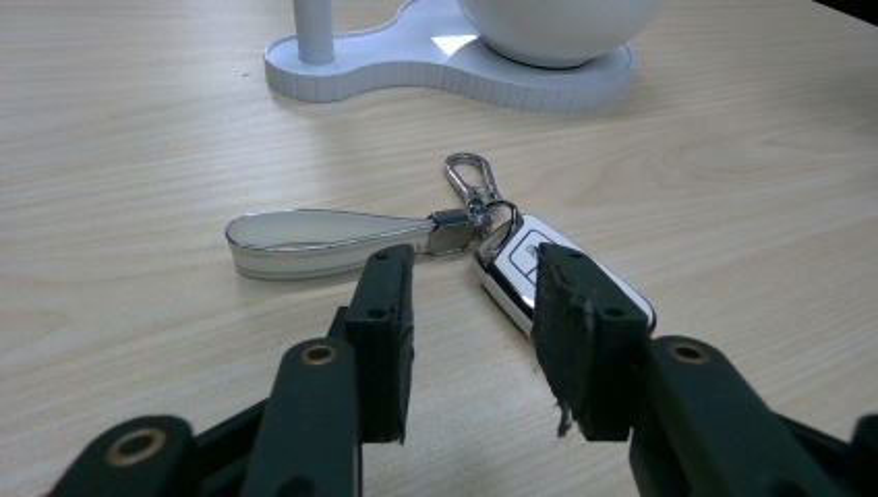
Prompt: With x increasing toward the image's left edge, which of the key fob at <508, 249> or the pale loop strap at <290, 243> has the smaller x?
Response: The key fob.

Prompt: If you had to point to where the pale loop strap at <290, 243> is, would you point left or right of centre?
Response: Left.

